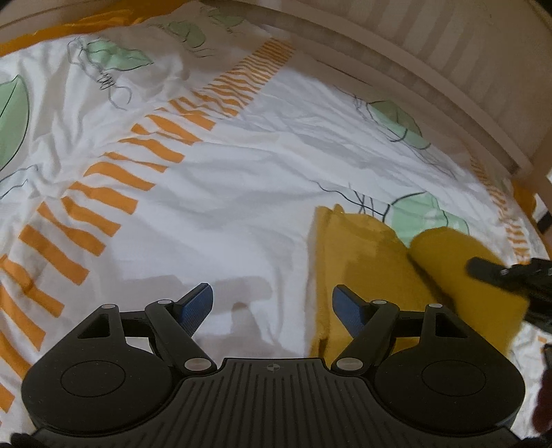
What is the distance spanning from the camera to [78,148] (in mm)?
233

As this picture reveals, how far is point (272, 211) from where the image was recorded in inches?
10.09

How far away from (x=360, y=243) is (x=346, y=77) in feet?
2.347

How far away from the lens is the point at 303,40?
75.0 cm

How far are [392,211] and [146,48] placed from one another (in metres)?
0.522

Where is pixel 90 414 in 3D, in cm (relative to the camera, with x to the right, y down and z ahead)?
(-4.0, 4.0, 3.5)

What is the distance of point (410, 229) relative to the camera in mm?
328

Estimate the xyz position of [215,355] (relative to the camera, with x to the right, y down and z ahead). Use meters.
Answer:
(-0.038, 0.083, 0.155)

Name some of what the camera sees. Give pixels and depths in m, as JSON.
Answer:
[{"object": "pale wooden bed rail", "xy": [431, 92], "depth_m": 0.793}]

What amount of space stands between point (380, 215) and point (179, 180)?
9.86 inches

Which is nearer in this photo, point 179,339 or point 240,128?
point 179,339

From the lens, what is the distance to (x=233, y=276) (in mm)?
196

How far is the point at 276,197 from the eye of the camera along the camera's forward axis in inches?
10.75

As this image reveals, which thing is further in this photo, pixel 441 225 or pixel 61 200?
pixel 441 225

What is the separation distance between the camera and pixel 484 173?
703 mm

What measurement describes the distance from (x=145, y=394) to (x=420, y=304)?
0.273m

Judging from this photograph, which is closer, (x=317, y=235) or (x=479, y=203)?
(x=317, y=235)

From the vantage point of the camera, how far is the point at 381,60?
0.767 metres
